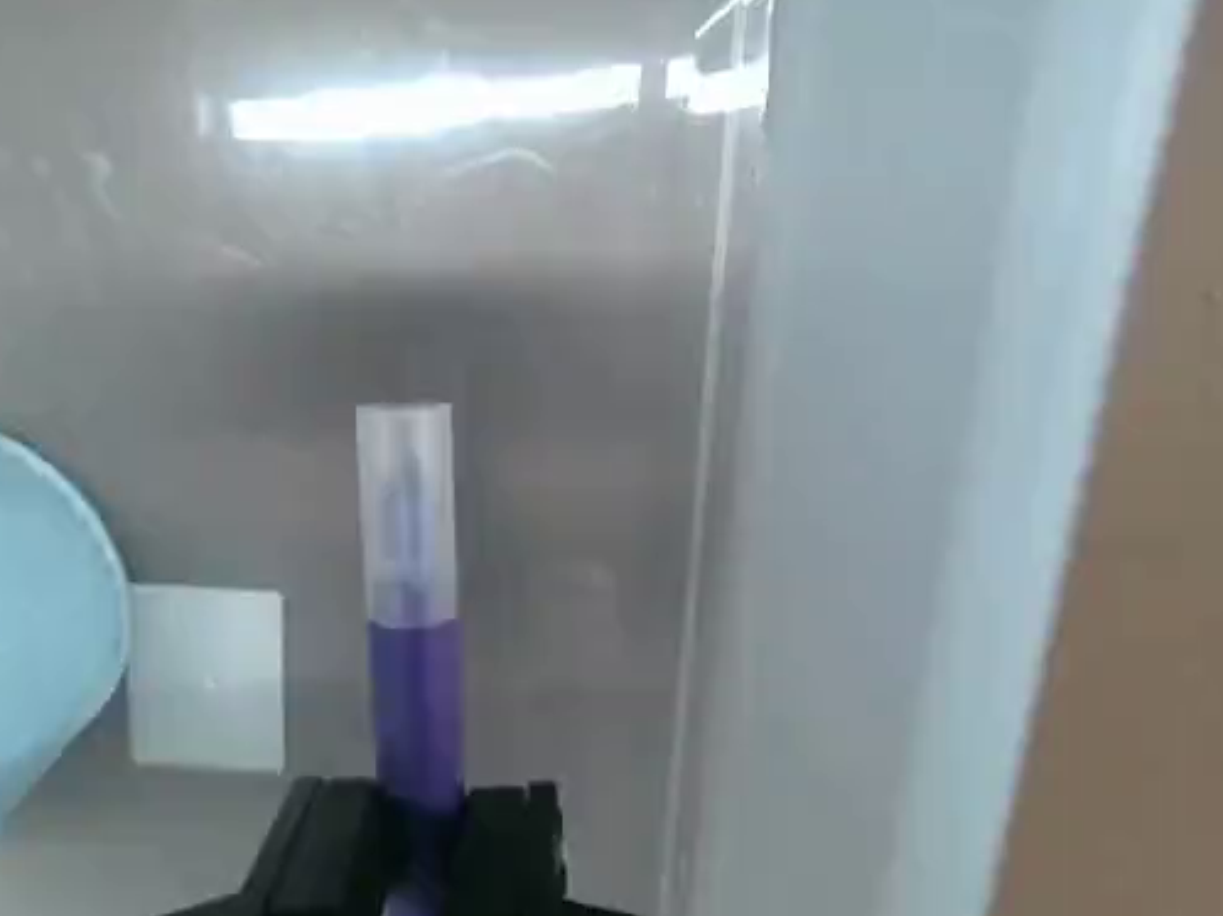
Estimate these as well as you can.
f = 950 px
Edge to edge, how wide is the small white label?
Best guess: 3.5 cm.
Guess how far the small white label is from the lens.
About 21.5 cm.
